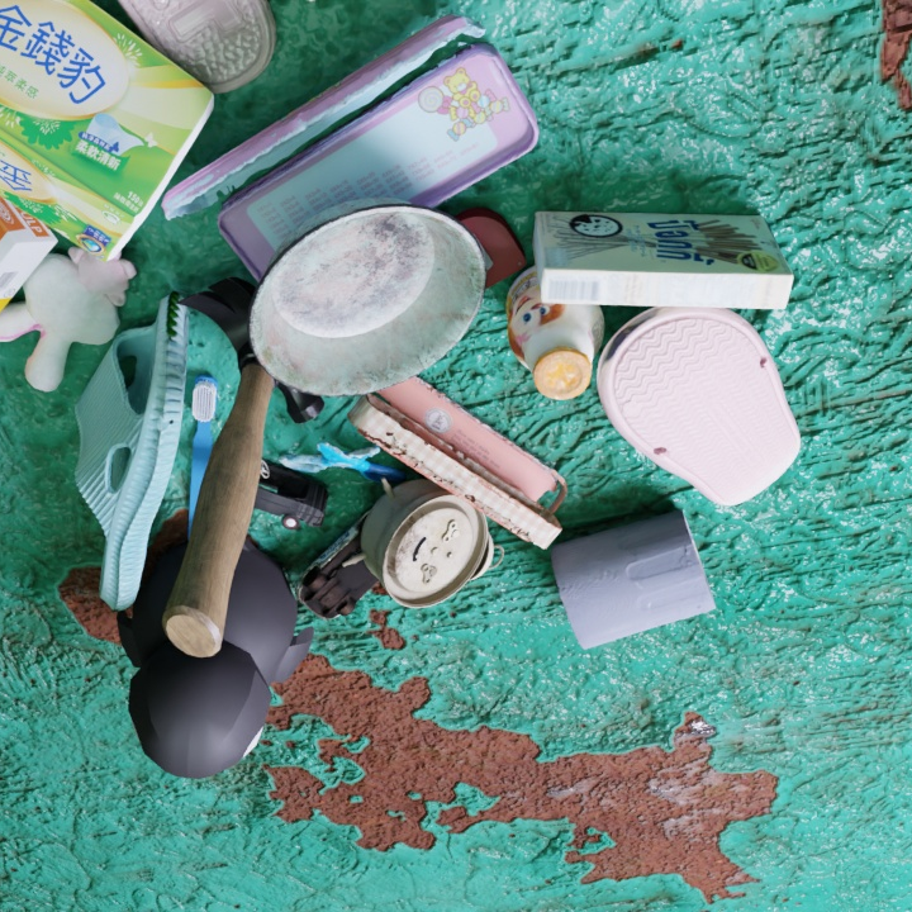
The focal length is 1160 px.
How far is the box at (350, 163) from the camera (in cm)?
71.4
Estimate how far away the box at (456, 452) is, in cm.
83.8
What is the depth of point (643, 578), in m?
0.863
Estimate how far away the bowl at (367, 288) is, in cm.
74.4
